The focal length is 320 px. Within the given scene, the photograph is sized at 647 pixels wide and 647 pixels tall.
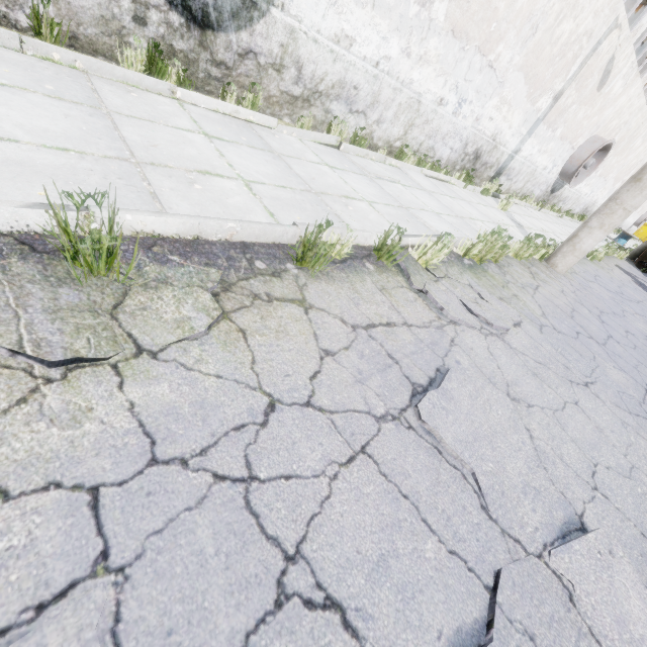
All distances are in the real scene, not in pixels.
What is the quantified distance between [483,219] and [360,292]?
634cm

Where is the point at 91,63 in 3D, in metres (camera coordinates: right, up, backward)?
(-2.56, 2.87, -3.57)

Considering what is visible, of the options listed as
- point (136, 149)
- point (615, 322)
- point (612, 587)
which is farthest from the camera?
point (615, 322)

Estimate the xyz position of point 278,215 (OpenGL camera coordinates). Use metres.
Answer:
(-0.44, 1.05, -3.15)

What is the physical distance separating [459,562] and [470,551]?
0.10 m

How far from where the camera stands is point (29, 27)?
361 cm

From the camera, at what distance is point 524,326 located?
3900 millimetres

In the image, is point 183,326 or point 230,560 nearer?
point 230,560

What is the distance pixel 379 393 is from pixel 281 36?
5787 mm

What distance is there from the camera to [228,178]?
10.7 ft

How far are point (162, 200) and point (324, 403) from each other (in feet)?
6.51

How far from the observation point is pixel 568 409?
2910 mm

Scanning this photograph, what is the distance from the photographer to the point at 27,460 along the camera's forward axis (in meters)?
1.08

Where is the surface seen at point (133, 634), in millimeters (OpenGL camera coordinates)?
(-534, -876, -911)

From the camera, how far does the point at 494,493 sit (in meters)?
1.83

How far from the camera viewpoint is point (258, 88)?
5.21 metres

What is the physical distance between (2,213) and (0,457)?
1.24 meters

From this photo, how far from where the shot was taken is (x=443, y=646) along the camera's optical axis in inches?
47.7

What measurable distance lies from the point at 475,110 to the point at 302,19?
19.2 ft

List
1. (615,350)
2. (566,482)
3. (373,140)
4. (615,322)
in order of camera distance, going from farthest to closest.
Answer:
(373,140), (615,322), (615,350), (566,482)

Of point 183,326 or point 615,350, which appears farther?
point 615,350

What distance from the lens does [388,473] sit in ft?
5.37

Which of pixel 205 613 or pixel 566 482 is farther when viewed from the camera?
pixel 566 482
